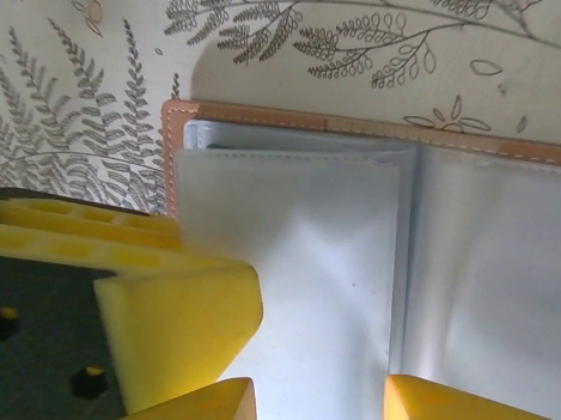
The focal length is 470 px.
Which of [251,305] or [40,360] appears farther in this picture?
[251,305]

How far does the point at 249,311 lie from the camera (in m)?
0.107

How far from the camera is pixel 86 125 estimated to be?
185 mm

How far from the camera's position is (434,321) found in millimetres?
112

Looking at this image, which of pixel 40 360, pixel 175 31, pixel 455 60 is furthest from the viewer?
pixel 175 31

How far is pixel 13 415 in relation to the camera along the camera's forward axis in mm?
81

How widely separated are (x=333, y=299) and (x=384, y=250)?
1.8 centimetres

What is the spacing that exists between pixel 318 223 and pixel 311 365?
40mm

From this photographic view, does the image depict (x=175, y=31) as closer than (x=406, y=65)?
No

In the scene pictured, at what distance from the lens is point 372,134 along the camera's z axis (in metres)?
0.116

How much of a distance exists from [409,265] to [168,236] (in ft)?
0.203

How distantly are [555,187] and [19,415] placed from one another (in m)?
0.110

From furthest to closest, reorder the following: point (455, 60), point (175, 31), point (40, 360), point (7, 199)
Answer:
point (175, 31)
point (7, 199)
point (455, 60)
point (40, 360)

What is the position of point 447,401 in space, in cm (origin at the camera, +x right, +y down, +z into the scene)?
(2.8, 3.2, 7.5)

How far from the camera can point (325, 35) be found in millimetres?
118

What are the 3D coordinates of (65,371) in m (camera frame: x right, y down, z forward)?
(-0.036, 0.027, 0.081)

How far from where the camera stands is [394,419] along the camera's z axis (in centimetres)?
8.0

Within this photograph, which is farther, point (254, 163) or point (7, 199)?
point (7, 199)

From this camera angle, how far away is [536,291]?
9.8cm

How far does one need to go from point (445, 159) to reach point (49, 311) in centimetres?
8.6

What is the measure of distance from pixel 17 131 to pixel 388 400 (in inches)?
7.93

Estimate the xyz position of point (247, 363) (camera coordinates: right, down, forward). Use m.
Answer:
(-0.009, 0.041, 0.125)

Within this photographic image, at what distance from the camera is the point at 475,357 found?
0.352ft
